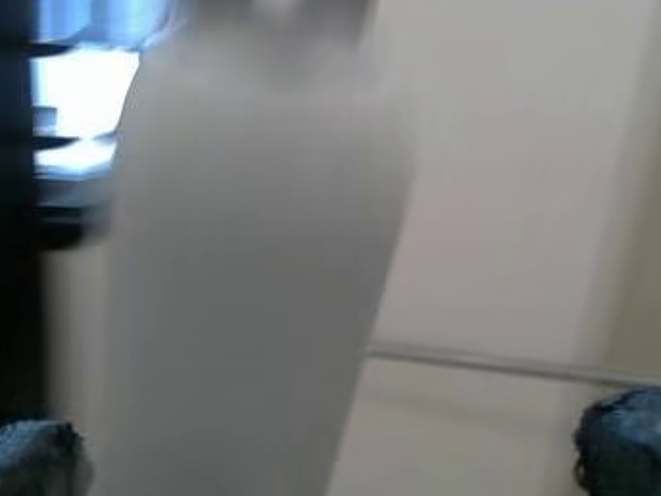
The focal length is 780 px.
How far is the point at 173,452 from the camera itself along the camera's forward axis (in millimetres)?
87

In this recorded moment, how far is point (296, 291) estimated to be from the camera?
83mm

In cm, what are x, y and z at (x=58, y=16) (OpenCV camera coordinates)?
(-31.7, -26.9, 90.1)

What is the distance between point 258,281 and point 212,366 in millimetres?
12

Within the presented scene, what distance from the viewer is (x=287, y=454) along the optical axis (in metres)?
0.089

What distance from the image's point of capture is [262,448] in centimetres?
8.8

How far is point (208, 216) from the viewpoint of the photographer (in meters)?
0.079

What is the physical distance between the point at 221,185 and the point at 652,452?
0.172ft

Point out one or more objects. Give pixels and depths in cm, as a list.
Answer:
- white handle (227, 423): 8.7 cm

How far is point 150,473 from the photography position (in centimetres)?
8.7

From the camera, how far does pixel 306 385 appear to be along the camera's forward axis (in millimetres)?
88

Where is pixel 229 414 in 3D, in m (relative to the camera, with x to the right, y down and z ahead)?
(-0.012, 0.019, 0.087)

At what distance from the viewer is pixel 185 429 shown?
0.086 metres
